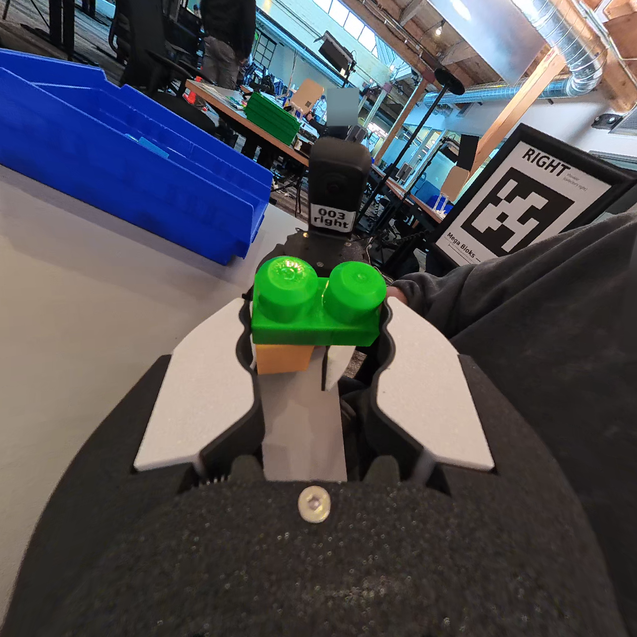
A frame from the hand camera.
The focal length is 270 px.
Question: Where along the depth axis is the spot at x=560, y=103, counting from the camera?
Answer: About 394.5 centimeters from the camera.

Question: Is it the spot at x=282, y=234 or the spot at x=457, y=217 that's farther from the camera?
Answer: The spot at x=457, y=217 sits farther back.

Question: Depth to the spot at x=89, y=376, please.
Answer: Its depth is about 19.7 centimeters.

Question: At what distance from the camera does the spot at x=589, y=51 appear?
Answer: About 265.6 centimeters.

Question: Is the spot at x=242, y=226 more than 20 centimeters from where the picture was taken? (yes/no)
Answer: Yes

Question: What's the straight distance from the spot at x=282, y=234 over to the spot at x=457, y=217?
Answer: It's about 44.9 centimeters.

Question: Please tell me the depth of the spot at x=611, y=399 as seen from the camera.
Answer: Estimated at 22.3 centimeters.

